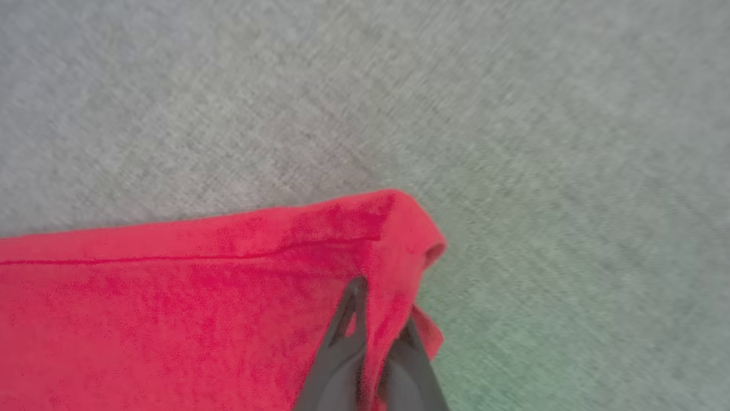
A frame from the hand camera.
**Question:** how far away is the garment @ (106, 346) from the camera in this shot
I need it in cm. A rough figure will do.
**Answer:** approx. 11 cm

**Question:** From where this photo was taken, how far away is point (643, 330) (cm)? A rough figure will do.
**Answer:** approx. 11 cm

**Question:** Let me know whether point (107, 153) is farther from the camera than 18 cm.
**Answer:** no

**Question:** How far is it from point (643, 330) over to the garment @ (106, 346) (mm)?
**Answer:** approx. 159 mm

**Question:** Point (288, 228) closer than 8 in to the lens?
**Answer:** yes

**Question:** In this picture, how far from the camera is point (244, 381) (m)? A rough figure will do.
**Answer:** approx. 0.11 m

